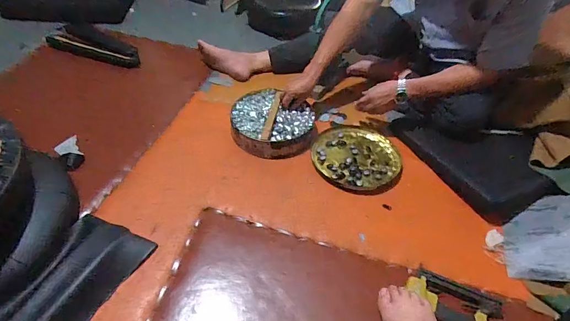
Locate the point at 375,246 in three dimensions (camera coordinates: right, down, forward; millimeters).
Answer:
(222, 211, 887)

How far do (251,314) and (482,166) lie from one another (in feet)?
2.422

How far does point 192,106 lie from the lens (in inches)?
45.62

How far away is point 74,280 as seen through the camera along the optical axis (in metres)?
0.743

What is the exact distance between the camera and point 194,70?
1.373m

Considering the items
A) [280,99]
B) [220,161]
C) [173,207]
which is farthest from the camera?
[280,99]

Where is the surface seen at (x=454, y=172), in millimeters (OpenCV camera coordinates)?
(481, 35, 1028)

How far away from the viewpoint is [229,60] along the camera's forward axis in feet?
4.267

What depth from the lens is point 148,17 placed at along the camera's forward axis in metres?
1.554

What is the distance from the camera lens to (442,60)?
1162 mm

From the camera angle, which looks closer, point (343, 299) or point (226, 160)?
point (343, 299)

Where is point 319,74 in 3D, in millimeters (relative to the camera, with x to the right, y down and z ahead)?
(105, -263, 1105)

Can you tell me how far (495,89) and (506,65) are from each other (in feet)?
0.224

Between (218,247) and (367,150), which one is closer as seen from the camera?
(218,247)

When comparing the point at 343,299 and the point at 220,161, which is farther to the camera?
the point at 220,161

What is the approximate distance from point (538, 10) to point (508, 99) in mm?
231

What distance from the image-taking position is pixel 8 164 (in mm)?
710

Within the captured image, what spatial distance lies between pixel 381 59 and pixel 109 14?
1119mm

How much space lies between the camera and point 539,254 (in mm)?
826

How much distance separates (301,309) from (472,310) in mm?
352

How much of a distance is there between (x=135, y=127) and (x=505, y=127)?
1138 mm

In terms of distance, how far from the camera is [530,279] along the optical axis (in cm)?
81.0

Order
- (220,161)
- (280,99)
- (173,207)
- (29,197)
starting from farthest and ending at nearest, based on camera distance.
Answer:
(280,99)
(220,161)
(173,207)
(29,197)
